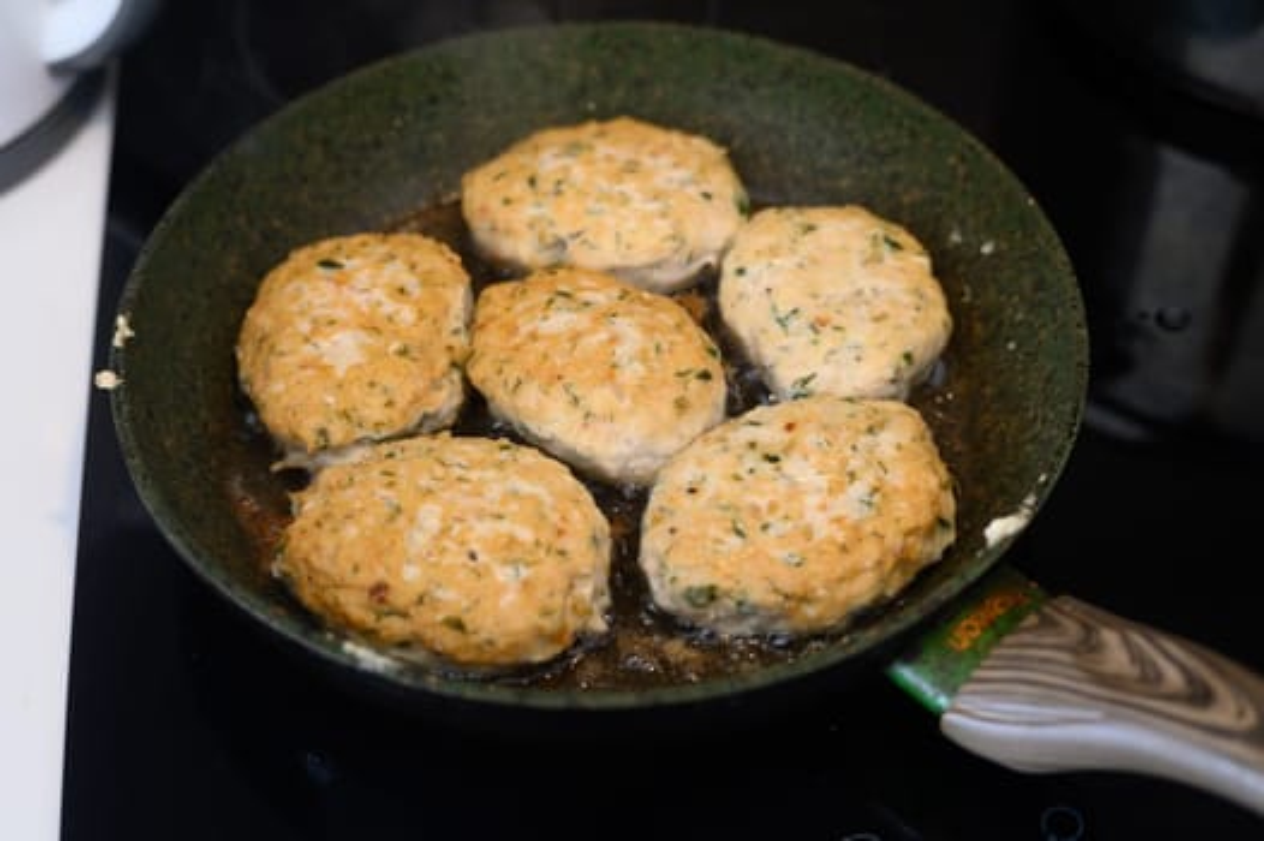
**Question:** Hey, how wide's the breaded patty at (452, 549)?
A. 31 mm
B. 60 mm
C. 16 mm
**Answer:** B

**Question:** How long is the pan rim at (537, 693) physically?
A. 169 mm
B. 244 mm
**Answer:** B

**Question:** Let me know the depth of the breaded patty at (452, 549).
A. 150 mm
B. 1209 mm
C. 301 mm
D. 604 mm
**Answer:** D

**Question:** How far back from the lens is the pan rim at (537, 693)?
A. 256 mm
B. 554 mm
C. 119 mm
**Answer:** B

